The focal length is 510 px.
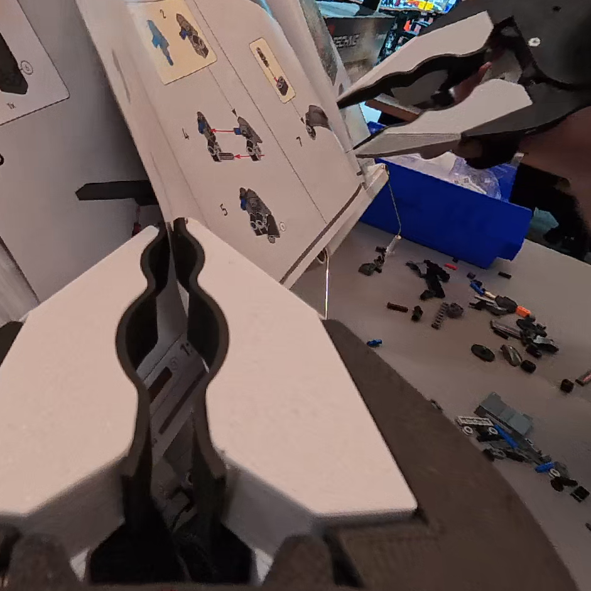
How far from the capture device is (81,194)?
0.16m

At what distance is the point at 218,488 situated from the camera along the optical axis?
7.1cm

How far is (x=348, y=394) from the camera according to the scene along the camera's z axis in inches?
3.33

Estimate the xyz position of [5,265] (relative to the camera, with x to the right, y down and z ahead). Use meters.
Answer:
(-0.085, -0.009, 0.133)

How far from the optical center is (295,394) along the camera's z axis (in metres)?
0.08

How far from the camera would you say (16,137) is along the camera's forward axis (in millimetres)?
139

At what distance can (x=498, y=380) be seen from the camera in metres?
0.59

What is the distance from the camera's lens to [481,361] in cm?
60.2

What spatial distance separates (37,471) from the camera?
0.06 m

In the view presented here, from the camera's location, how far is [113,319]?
0.09 metres

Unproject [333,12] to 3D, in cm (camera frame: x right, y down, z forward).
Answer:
(3.7, -33.7, 61.7)

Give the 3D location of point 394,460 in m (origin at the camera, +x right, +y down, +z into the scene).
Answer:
(0.012, 0.022, 0.076)
